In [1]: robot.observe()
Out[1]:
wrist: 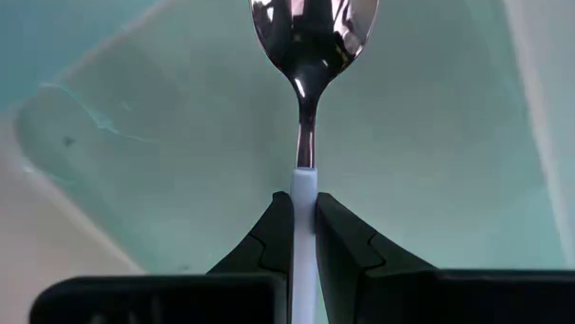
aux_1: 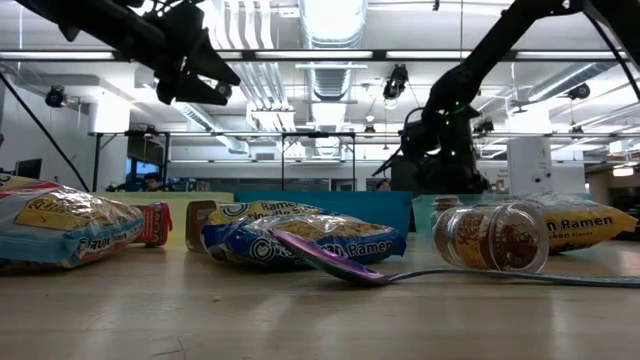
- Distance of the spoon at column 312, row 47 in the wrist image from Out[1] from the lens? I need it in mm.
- 89 millimeters
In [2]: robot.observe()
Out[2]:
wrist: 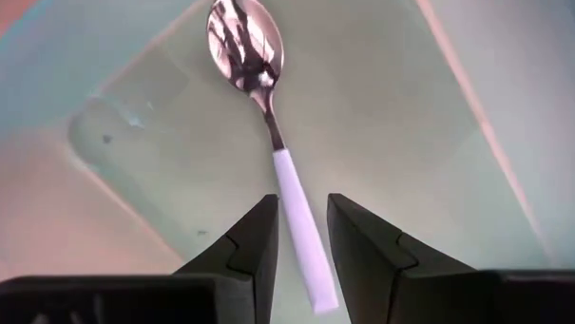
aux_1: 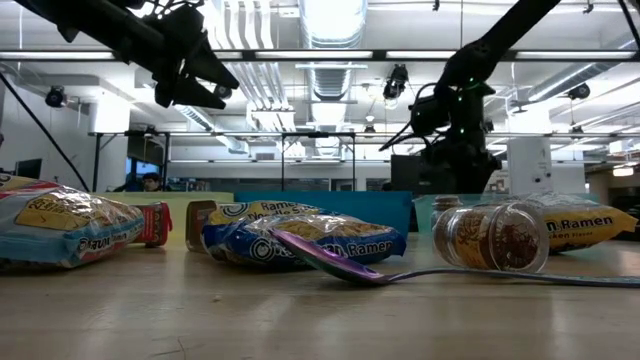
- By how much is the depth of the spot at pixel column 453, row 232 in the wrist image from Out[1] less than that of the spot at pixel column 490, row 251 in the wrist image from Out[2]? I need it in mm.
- 49 millimeters
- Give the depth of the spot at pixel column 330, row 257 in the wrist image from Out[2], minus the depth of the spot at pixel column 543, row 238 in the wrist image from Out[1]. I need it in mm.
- 34 millimeters
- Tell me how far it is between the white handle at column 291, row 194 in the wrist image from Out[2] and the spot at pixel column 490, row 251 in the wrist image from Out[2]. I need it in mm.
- 122 millimeters
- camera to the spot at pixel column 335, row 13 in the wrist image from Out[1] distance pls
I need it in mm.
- 88 millimeters
